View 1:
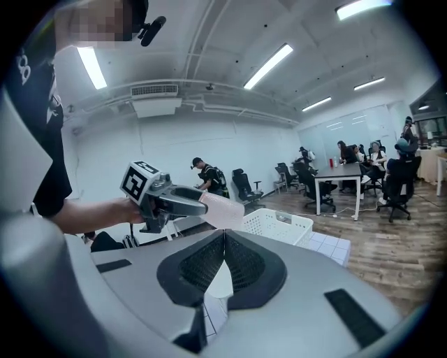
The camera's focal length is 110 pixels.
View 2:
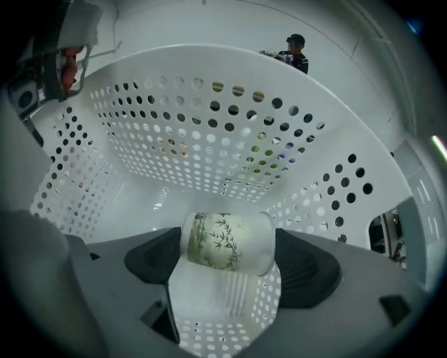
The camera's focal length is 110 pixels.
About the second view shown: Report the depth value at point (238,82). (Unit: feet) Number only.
0.2
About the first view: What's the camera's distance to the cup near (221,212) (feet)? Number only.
0.7
